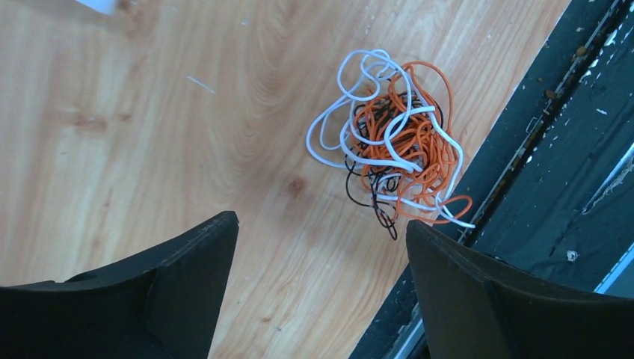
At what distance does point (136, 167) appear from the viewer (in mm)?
256

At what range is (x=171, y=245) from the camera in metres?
0.101

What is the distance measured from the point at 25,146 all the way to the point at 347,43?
264 mm

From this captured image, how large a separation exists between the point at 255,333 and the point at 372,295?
0.378ft

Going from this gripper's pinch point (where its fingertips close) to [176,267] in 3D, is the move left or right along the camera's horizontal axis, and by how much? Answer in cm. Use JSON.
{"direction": "left", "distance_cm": 4.0}

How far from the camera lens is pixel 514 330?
0.065 metres

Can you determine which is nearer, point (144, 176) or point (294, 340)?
point (144, 176)

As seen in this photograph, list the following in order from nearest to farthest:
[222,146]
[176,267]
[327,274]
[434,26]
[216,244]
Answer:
[176,267]
[216,244]
[434,26]
[222,146]
[327,274]

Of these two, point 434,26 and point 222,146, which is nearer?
point 434,26

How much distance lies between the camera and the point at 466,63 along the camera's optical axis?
9.16 inches

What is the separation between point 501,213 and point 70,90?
1.153 ft

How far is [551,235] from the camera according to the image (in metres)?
0.266

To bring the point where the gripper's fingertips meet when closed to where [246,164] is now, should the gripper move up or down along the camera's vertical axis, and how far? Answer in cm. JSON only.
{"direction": "up", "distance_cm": 3.3}

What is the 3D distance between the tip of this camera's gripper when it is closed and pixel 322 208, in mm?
115

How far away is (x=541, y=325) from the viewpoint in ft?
0.186

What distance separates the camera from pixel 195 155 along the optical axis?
253 millimetres

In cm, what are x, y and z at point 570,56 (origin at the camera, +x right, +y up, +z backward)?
(18.3, 9.3, -23.6)

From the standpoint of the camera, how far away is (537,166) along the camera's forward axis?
0.834 feet

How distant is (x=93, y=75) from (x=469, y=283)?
281 mm

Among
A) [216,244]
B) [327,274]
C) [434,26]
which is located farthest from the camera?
[327,274]

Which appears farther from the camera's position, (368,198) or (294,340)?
(294,340)

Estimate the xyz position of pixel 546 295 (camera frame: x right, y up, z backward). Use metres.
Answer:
(0.046, -0.023, -0.065)

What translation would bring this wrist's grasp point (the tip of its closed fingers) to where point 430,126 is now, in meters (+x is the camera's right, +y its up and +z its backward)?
(0.063, 0.052, -0.038)

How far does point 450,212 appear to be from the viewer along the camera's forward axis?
0.267 metres

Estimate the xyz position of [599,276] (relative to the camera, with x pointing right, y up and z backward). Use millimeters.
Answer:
(238, -80, -273)

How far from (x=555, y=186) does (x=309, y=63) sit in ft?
0.713

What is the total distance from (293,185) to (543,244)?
21.5cm
